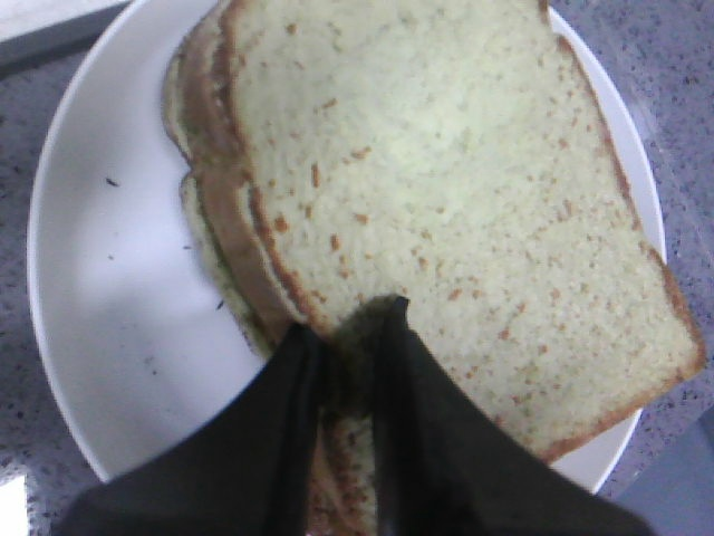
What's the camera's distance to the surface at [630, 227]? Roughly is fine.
149 mm
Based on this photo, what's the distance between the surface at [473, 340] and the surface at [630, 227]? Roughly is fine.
57 mm
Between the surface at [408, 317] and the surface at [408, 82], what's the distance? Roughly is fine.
56 mm
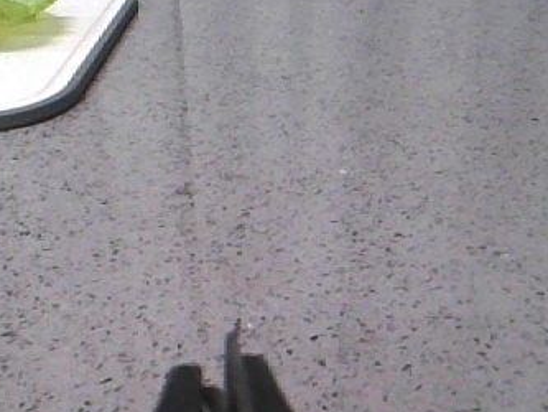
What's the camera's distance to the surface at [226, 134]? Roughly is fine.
371 mm
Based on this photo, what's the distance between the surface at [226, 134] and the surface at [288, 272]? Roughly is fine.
115 mm
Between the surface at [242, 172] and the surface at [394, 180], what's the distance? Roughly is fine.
62 mm
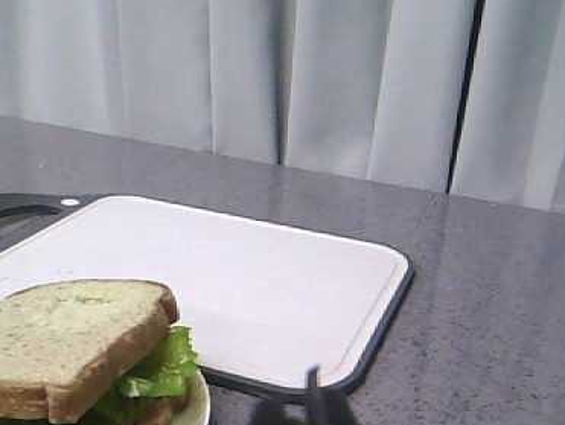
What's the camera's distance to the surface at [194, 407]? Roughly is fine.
418 mm
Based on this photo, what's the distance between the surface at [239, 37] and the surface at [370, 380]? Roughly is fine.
482 mm
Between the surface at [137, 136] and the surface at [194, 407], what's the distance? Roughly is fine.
567 mm
